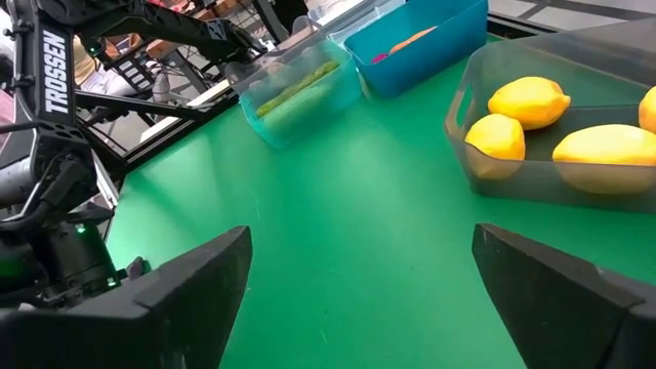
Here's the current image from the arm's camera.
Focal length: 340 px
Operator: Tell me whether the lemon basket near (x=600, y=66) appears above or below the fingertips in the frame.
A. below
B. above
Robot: B.
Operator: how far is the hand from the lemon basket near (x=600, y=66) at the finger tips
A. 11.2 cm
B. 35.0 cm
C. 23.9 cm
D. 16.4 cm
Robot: B.
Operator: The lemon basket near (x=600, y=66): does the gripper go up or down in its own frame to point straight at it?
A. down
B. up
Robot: B.
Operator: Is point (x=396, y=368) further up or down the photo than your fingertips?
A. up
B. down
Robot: B.
